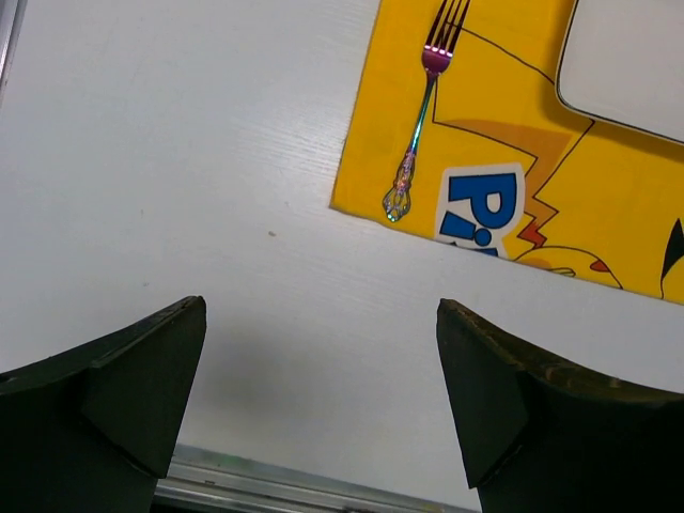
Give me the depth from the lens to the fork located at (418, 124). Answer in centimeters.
Roughly 38 cm.
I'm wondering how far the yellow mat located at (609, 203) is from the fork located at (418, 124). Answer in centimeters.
Roughly 20 cm.
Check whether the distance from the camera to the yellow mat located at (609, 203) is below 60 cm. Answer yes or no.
Yes.
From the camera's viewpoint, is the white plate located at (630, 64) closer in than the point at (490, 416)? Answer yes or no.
No.
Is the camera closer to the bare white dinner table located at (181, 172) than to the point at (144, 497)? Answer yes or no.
No.
